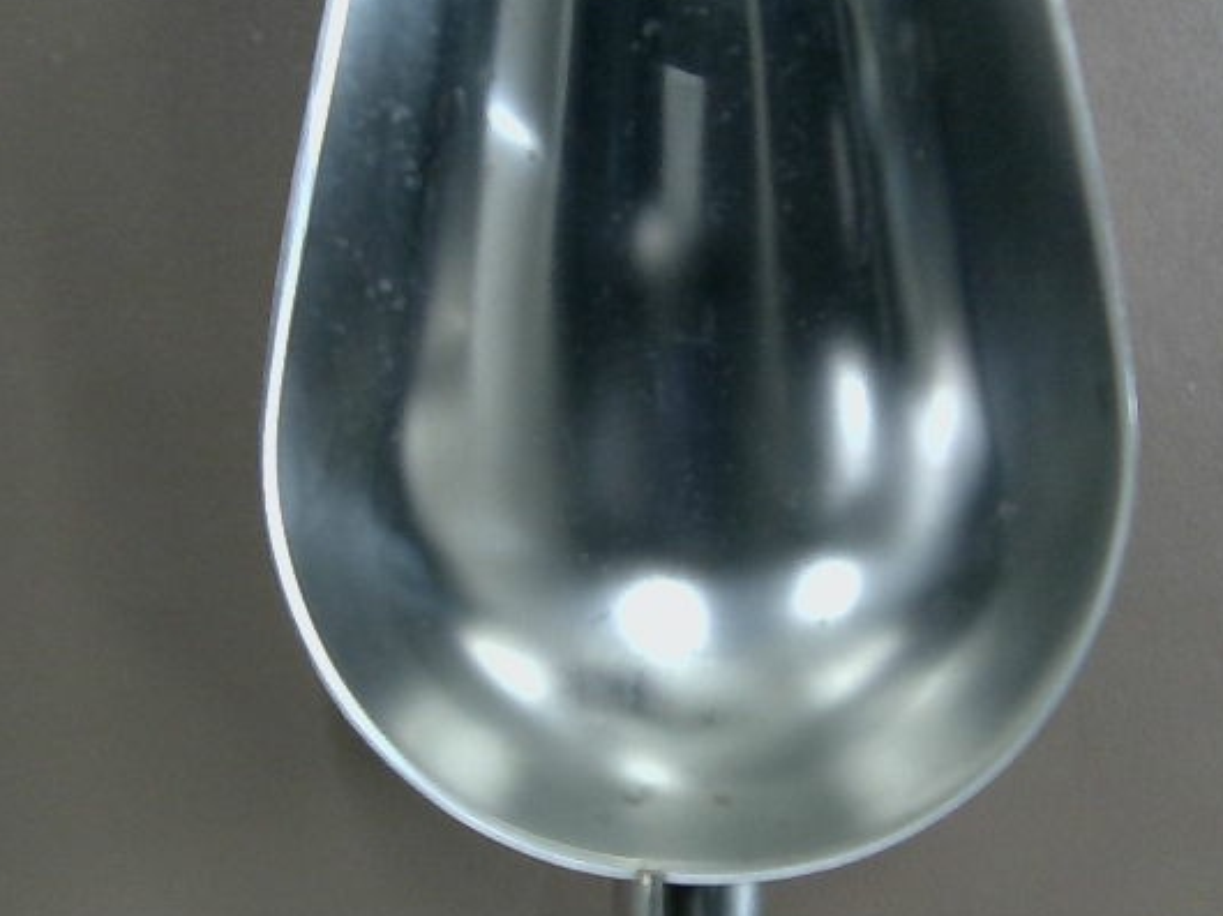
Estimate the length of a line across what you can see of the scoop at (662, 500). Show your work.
Actual span ~ 12.5 cm
Endpoints: (266, 500), (1127, 500)
Span in the image = 1127 - 266 = 861 px
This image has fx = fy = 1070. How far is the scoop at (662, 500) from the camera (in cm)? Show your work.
Depth = focal length * actual span / span in the image = 1070 * 12.5 / 861 = 15.5 cm
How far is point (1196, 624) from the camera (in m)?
0.175
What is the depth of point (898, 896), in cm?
18.0
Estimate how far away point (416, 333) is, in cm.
15.3
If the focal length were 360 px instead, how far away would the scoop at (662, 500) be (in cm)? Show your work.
Depth = focal length * actual span / span in the image = 360 * 12.5 / 861 = 5.2 cm
